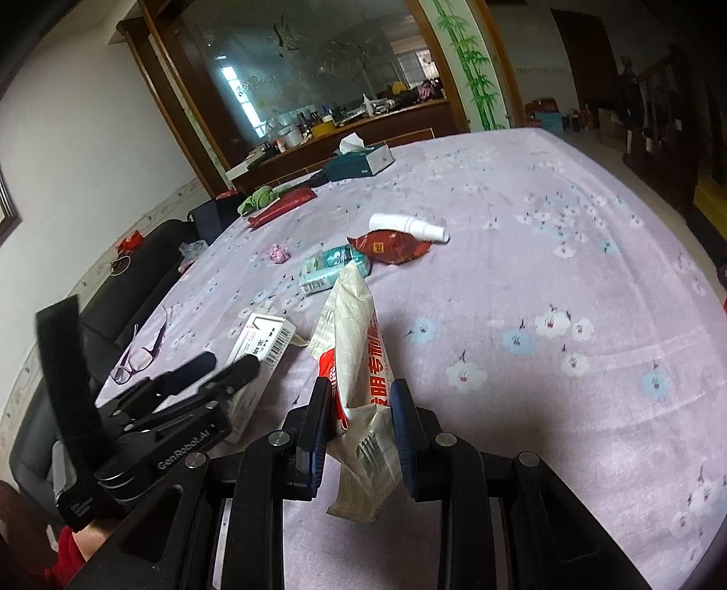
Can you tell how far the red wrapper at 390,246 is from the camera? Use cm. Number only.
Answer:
25.2
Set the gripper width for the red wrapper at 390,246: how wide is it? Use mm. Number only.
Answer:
31
